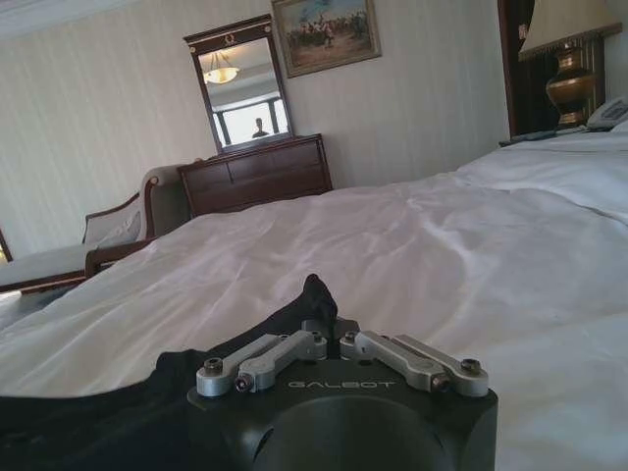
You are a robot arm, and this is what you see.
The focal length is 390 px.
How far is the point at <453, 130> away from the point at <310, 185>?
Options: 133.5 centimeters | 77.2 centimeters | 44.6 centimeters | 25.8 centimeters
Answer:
133.5 centimeters
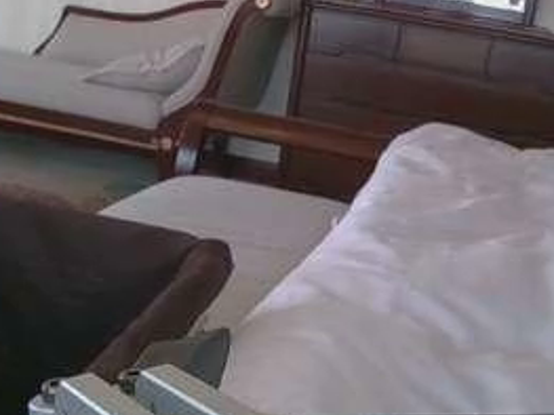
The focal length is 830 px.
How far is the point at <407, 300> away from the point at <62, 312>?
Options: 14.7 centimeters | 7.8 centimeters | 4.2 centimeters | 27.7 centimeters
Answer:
27.7 centimeters
